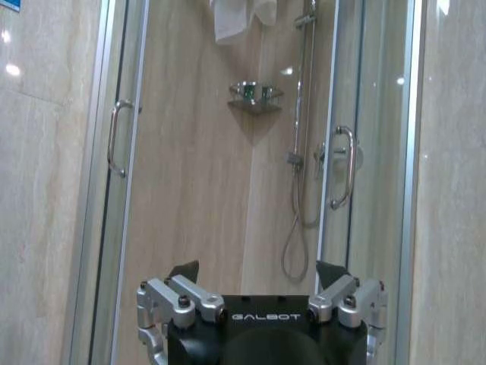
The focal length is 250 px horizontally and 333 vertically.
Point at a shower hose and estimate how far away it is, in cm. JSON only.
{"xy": [296, 220], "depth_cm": 121.5}
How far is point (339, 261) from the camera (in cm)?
59.5
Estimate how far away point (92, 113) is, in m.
0.986
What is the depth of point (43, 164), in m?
0.915
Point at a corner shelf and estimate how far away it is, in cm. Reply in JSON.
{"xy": [256, 96], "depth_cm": 140.2}
